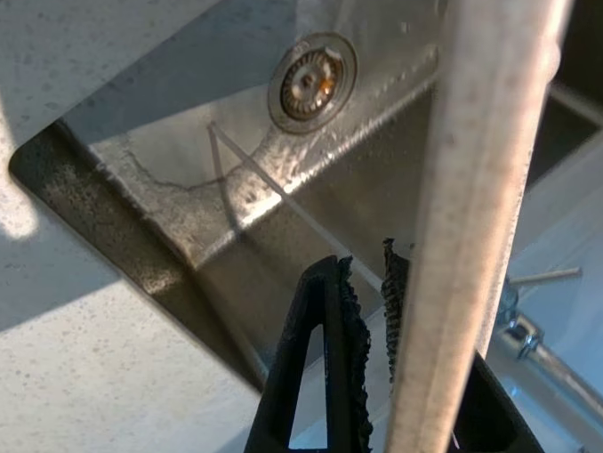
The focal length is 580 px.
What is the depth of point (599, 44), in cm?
58.5
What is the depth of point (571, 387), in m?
0.571
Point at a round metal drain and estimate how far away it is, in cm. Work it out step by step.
Pixel: (316, 73)
Opposite edges: (284, 129), (340, 37)
Span in pixels = √((340 - 284)² + (129 - 37)²) = 108 px
Physical span ≈ 11.3 cm
Distance from the camera = focal length × physical span / span in pixels = 580 × 11.3 / 108 = 60.7 cm
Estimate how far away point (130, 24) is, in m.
0.252
